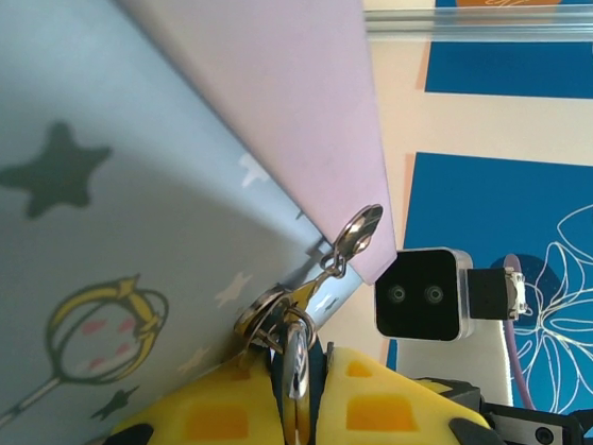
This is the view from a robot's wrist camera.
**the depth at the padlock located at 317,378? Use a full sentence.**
Looking through the camera, the padlock located at 317,378 is about 3.1 in away.

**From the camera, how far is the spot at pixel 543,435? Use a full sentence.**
The camera is separated from the spot at pixel 543,435 by 6.1 in.

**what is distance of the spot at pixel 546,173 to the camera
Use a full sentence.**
The camera sees the spot at pixel 546,173 at a depth of 26.0 in.

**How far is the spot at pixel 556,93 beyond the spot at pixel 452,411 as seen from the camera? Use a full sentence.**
From the camera, the spot at pixel 556,93 is more distant than the spot at pixel 452,411 by 24.1 in.

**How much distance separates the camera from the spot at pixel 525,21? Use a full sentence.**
Seen from the camera, the spot at pixel 525,21 lies at a depth of 27.3 in.

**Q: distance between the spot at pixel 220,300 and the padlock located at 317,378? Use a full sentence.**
A string stretched from the spot at pixel 220,300 to the padlock located at 317,378 would measure 0.9 in.

